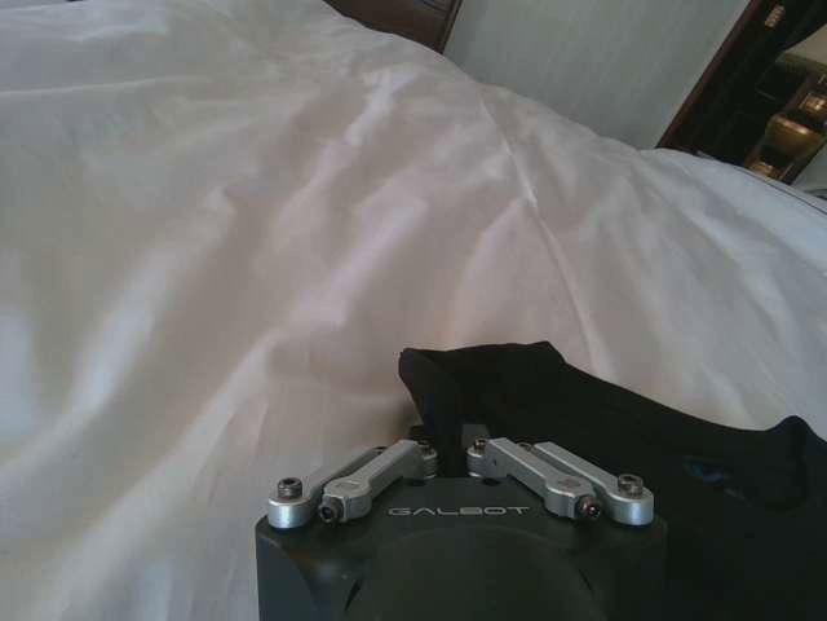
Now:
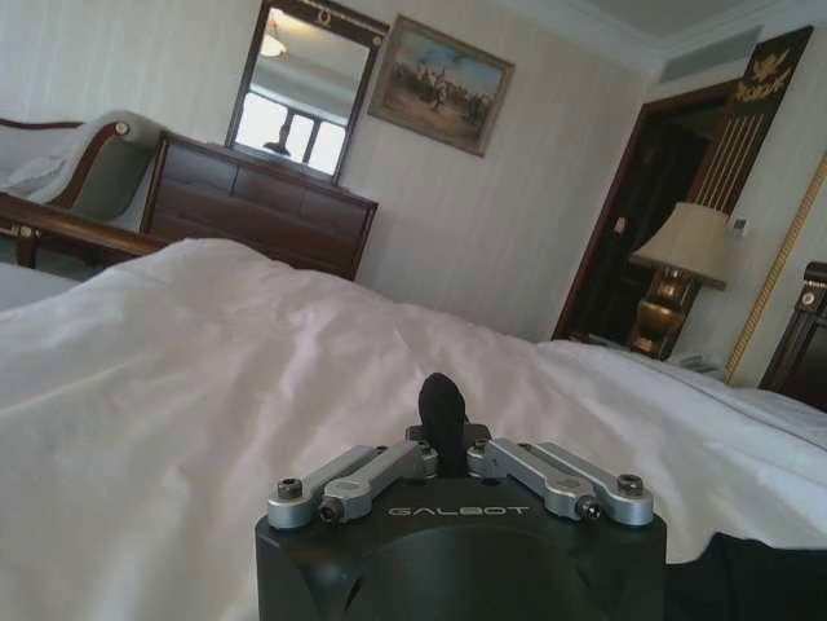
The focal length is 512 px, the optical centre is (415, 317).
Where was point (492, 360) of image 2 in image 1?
[590, 153]
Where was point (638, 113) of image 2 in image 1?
out of view
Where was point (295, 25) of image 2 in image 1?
out of view
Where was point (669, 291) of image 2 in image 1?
[816, 106]
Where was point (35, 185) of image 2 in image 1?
out of view
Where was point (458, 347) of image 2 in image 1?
[551, 134]
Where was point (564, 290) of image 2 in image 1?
[678, 100]
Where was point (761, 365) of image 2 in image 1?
out of view
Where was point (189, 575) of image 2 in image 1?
[227, 293]
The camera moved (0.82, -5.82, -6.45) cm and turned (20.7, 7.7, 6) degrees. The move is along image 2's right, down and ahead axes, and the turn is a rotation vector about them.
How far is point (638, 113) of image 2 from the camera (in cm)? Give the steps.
In image 1: out of view, so can't triangulate
Estimated depth ≈ 349.5 cm
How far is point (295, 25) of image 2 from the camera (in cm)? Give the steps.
In image 1: out of view, so can't triangulate
Estimated depth ≈ 294.8 cm
